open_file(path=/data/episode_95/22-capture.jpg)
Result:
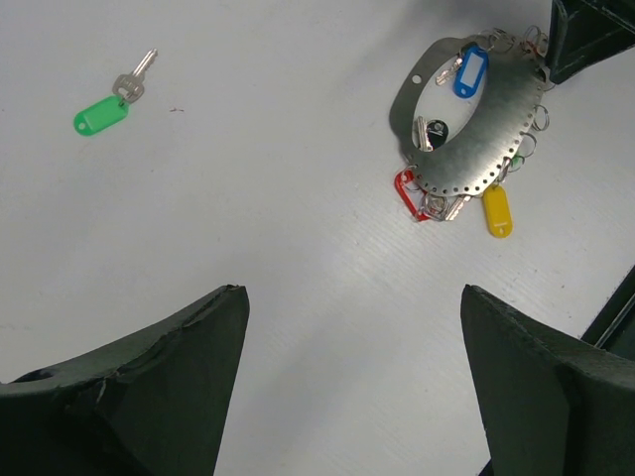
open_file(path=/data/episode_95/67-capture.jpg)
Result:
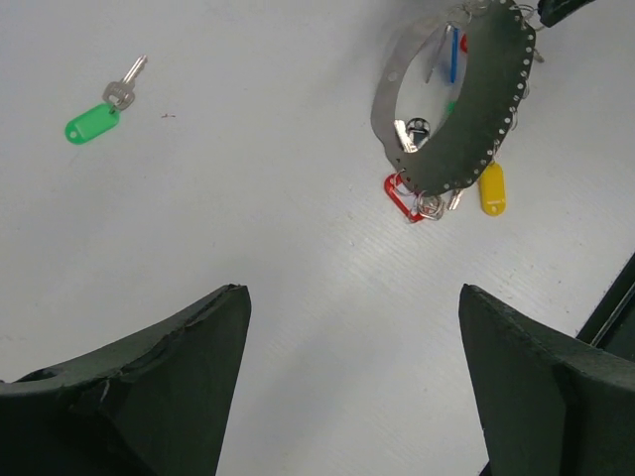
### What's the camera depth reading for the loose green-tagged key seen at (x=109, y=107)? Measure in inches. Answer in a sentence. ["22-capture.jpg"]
The z-distance from the camera to the loose green-tagged key seen at (x=109, y=107) is 15.4 in.

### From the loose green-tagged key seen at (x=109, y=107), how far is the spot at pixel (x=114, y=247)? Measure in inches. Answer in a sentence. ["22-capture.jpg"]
A straight line from the loose green-tagged key seen at (x=109, y=107) to the spot at pixel (x=114, y=247) would be 4.8 in long.

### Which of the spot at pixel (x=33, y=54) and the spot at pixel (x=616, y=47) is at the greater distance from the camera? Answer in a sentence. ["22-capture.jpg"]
Depth comparison of the spot at pixel (x=33, y=54) and the spot at pixel (x=616, y=47): the farther is the spot at pixel (x=33, y=54).

